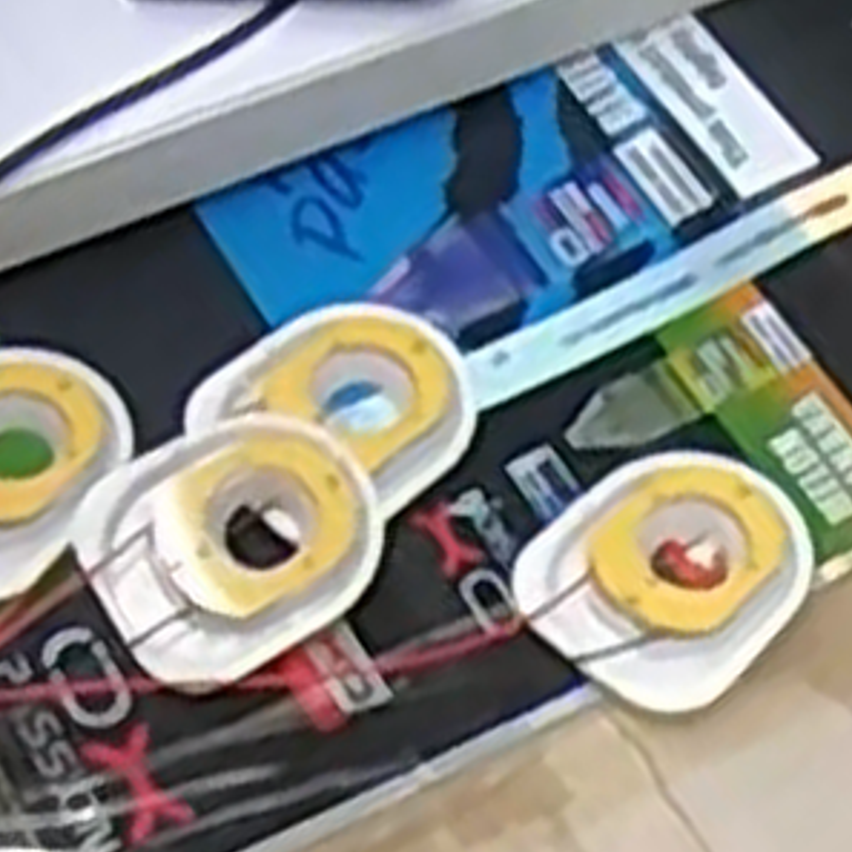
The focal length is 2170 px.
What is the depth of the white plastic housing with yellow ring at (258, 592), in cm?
43.4
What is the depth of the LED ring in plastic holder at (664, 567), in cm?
43.7
